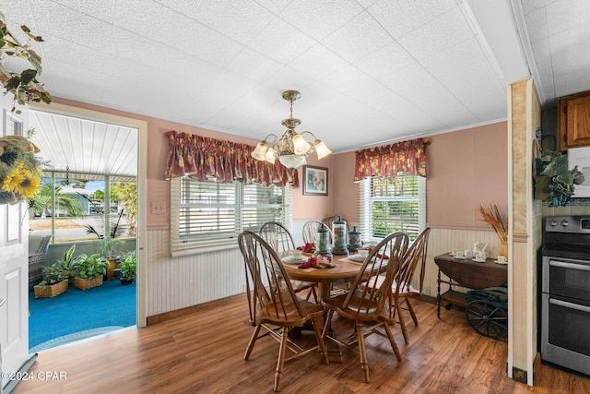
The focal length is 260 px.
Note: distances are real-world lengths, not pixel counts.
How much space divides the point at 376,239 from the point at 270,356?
2.49m

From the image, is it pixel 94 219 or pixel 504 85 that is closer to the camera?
pixel 504 85

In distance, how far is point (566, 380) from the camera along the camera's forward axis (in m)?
1.80

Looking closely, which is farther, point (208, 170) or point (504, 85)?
point (208, 170)

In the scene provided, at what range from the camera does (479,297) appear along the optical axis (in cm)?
262

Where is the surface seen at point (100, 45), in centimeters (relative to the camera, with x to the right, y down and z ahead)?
(-117, -91, 159)

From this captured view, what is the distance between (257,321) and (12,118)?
221 cm

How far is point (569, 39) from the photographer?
151 centimetres

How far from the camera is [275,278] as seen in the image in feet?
6.06

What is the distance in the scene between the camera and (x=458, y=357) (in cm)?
208

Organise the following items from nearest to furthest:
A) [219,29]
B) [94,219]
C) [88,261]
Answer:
[219,29] < [88,261] < [94,219]

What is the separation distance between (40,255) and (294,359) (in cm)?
463

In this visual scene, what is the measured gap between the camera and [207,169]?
3.11 m

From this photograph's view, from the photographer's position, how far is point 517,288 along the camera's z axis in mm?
1820

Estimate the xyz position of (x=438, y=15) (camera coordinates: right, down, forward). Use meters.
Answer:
(0.73, -0.93, 1.35)

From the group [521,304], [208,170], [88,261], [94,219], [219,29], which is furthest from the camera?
[94,219]

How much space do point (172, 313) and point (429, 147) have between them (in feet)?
12.0

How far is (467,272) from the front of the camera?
2.58 metres

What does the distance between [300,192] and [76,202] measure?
15.8 ft

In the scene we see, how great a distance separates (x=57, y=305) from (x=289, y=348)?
127 inches

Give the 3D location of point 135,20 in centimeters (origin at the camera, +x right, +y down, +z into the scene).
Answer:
(-83, -92, 138)

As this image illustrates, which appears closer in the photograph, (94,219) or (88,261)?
(88,261)

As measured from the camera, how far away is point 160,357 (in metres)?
2.12
